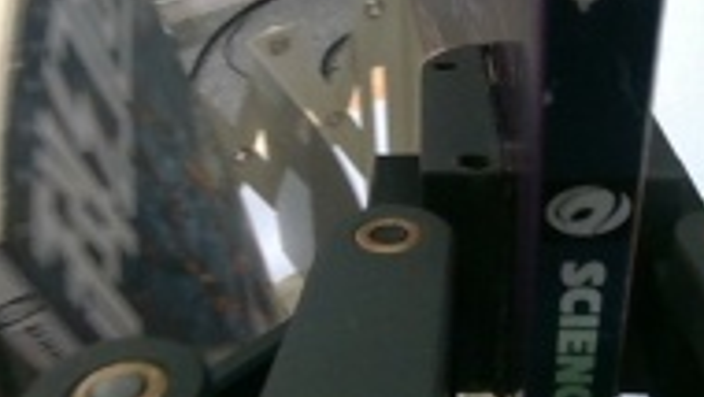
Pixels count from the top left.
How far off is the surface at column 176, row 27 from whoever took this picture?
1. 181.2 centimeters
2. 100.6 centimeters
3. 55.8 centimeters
1

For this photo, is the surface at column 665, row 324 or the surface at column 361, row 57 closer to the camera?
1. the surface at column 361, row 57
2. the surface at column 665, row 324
2

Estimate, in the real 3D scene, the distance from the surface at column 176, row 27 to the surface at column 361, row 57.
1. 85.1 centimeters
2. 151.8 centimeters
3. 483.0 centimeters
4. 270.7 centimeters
2

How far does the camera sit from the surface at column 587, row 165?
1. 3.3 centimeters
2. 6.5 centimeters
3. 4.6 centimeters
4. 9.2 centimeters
2

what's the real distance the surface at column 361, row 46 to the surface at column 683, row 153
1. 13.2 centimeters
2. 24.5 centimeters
2

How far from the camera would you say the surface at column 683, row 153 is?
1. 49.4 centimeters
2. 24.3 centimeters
1

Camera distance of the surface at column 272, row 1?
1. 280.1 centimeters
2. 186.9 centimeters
2

